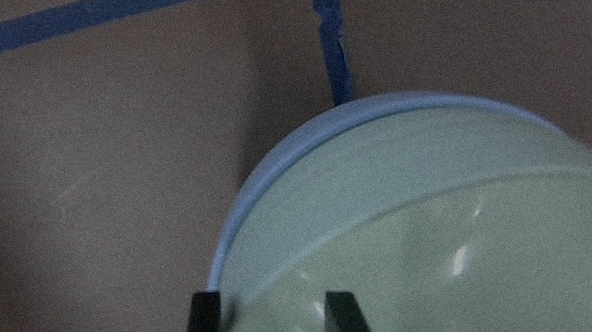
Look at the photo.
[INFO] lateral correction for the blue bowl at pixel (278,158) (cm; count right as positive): 0.4
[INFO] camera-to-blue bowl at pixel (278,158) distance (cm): 18.9
